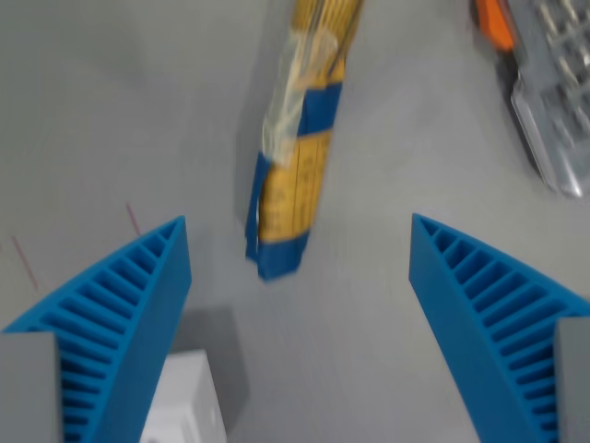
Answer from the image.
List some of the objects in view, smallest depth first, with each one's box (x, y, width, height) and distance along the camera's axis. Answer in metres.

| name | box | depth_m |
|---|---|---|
| yellow and blue packet | [245, 0, 118, 281] | 0.255 |
| white box | [140, 351, 87, 92] | 0.287 |

